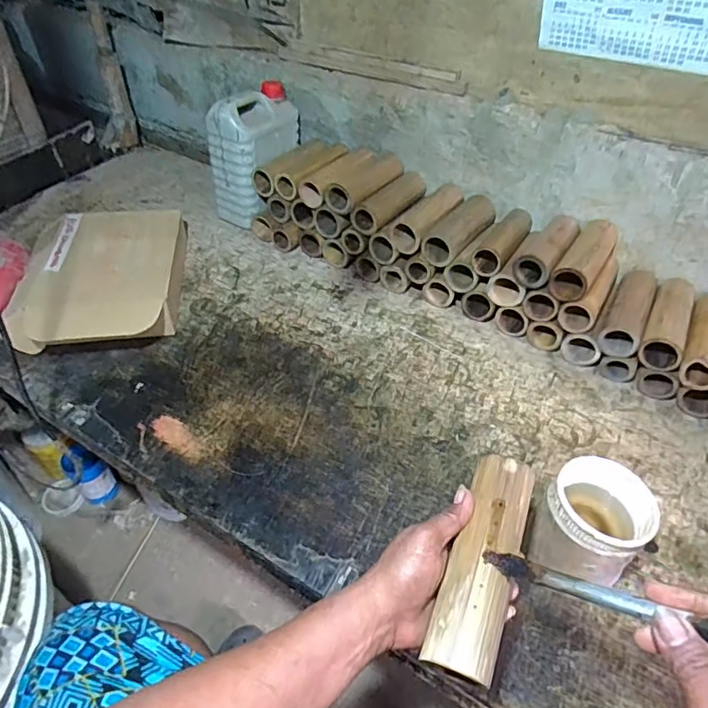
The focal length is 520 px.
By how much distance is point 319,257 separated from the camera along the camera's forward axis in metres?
0.996

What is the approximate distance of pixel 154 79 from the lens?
125.6 centimetres

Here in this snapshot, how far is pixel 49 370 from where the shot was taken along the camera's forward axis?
783mm

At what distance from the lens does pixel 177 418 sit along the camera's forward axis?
0.725 metres

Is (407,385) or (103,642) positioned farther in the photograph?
(407,385)

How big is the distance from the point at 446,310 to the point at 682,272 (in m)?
0.373

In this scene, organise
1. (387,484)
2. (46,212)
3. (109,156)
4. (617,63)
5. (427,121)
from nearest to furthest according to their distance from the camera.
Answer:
(387,484), (617,63), (427,121), (46,212), (109,156)

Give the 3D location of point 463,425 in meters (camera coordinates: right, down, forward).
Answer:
(0.152, 0.099, 0.723)

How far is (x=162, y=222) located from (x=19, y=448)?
0.724m

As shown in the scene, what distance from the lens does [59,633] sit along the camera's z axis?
53.0 cm

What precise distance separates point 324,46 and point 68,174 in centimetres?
63.7

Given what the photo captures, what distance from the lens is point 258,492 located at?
2.110ft

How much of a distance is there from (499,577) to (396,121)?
0.808 meters

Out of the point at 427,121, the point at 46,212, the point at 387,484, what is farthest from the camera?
the point at 46,212

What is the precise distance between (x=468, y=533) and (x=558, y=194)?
0.644 metres

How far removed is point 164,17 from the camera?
44.49 inches

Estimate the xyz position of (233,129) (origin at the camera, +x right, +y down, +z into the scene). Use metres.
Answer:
(-0.216, -0.401, 0.935)

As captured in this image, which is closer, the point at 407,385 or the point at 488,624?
the point at 488,624

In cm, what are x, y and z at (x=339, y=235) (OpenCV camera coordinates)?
(-2.6, -21.3, 94.2)

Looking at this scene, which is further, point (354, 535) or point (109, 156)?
point (109, 156)

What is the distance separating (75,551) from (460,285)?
3.197ft

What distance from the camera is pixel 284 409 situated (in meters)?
0.738

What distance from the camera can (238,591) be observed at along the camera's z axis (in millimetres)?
1061
